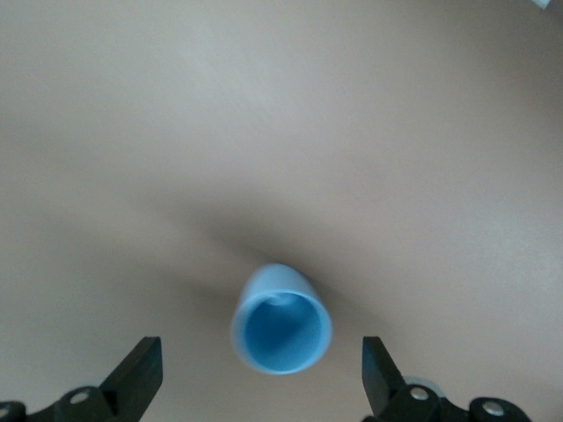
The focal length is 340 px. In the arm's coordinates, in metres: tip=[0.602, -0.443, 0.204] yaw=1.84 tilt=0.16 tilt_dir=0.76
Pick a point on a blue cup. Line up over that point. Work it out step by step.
Blue cup: pixel (281, 321)
Where the gripper would land: (260, 229)
Offset right in the image: about 0.021 m
Offset up in the image: about -0.098 m
Image right, in the arm's axes = (cos(yaw), sin(yaw)) = (cos(1.84), sin(1.84)) = (-0.266, 0.964)
Image up, in the arm's axes = (-sin(yaw), cos(yaw)) = (-0.964, -0.266)
Move = offset right * image right + offset up * image up = 0.021 * (-0.266, 0.964) + (-0.098) * (-0.964, -0.266) = (0.089, 0.046) m
New position = tip + move = (0.602, -0.443) + (0.089, 0.046) = (0.691, -0.397) m
Distance to move = sqrt(0.089^2 + 0.046^2) = 0.100 m
Already lined up (within 0.02 m)? 0.100 >= 0.02, so no
